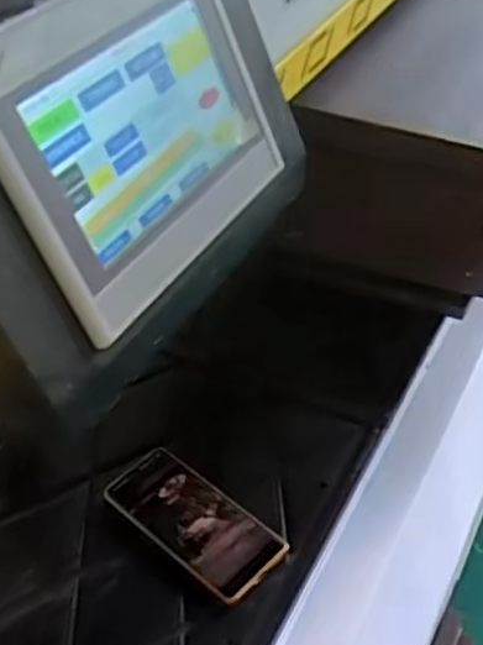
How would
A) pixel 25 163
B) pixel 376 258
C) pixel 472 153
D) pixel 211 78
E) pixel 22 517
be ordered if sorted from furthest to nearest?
pixel 376 258 → pixel 472 153 → pixel 22 517 → pixel 211 78 → pixel 25 163

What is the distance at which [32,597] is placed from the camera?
2.050 feet

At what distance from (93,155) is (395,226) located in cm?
52.0

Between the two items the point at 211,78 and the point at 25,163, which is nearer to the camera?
the point at 25,163

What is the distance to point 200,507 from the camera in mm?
676

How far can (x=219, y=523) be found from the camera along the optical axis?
66.5 cm

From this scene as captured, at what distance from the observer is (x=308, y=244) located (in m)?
0.892

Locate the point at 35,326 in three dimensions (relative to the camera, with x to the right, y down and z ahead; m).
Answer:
(-0.096, 0.002, 0.355)

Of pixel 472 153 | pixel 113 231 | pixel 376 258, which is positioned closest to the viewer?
pixel 113 231

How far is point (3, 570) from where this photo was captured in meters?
0.646

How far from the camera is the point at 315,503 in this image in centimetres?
69.7

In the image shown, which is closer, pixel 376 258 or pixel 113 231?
pixel 113 231

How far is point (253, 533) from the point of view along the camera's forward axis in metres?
0.656

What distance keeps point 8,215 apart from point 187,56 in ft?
0.490

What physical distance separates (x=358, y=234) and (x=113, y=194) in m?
0.515

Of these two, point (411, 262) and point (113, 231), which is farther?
point (411, 262)

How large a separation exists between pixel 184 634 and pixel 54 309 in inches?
13.83

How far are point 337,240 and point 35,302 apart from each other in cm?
56.7

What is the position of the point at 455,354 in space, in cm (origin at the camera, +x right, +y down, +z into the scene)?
(24.5, 3.7, 90.1)

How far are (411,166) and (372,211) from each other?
66mm

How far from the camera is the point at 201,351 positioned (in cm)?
82.4

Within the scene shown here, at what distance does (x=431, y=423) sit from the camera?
907 mm

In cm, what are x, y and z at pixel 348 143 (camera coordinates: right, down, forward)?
(11.1, -18.5, 82.9)
